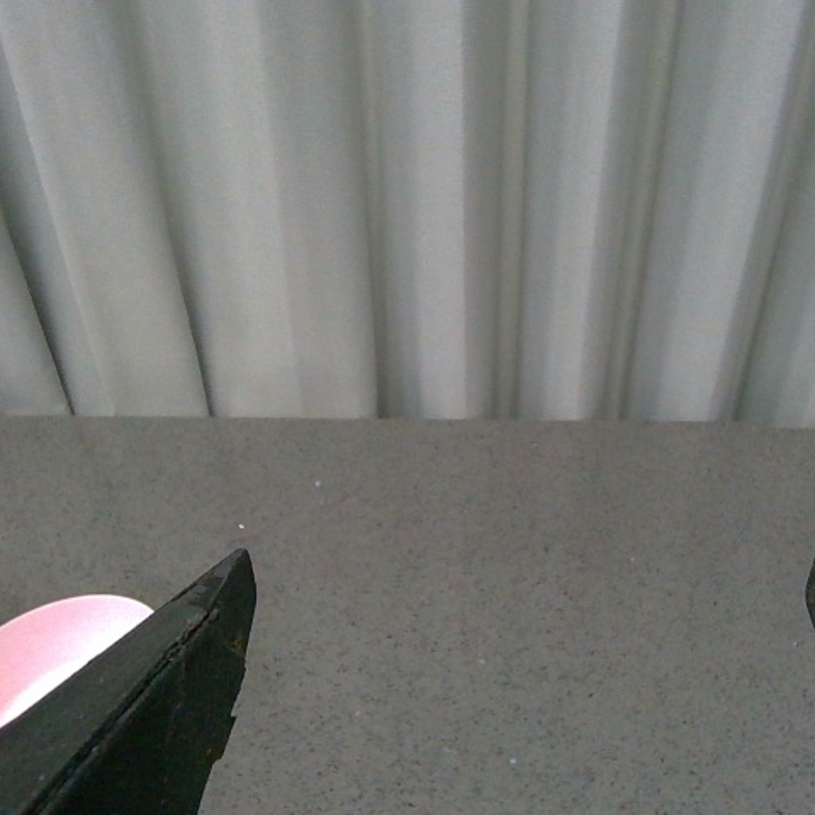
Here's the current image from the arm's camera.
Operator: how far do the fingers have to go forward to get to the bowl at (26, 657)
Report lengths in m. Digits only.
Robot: 0.201
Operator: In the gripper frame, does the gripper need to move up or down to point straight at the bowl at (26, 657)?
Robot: down
